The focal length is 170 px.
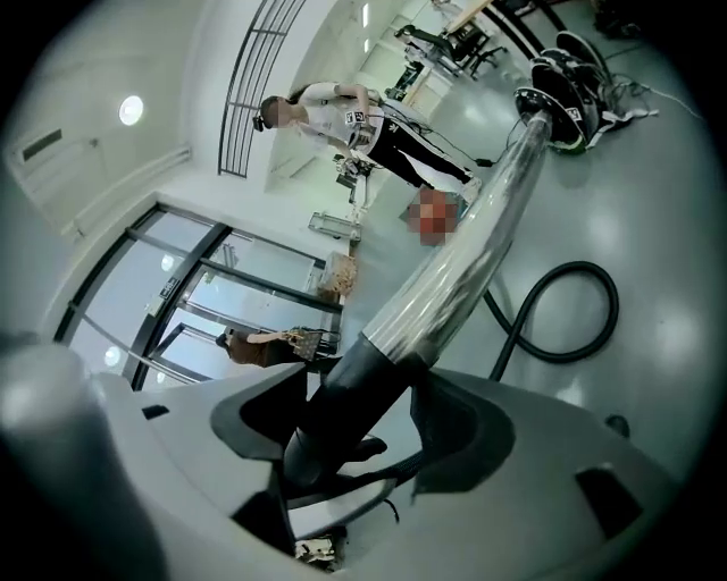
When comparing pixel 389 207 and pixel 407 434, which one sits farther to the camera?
pixel 389 207

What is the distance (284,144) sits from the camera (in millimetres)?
3133

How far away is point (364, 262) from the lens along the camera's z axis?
2.856m

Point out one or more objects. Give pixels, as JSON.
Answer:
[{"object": "shiny metal wand", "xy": [466, 251]}]

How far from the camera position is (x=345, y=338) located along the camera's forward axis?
2.430m

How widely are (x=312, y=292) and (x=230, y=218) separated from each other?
2.117m

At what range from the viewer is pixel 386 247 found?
220.6 cm

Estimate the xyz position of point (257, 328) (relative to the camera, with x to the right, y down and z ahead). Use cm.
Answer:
(-141.5, 61.6, 215.6)

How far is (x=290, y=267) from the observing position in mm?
3072

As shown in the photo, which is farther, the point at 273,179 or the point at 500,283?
the point at 273,179

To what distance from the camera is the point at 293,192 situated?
12.777 ft

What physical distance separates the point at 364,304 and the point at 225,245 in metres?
2.708

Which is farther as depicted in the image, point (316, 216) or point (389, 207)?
point (316, 216)

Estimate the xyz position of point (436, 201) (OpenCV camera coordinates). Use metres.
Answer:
(0.383, -0.410, 0.759)

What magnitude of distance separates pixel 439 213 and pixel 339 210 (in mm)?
4056

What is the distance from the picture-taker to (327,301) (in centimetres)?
292.4

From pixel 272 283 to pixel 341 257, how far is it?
4.156 feet

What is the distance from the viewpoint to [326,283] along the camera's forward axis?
112.40 inches
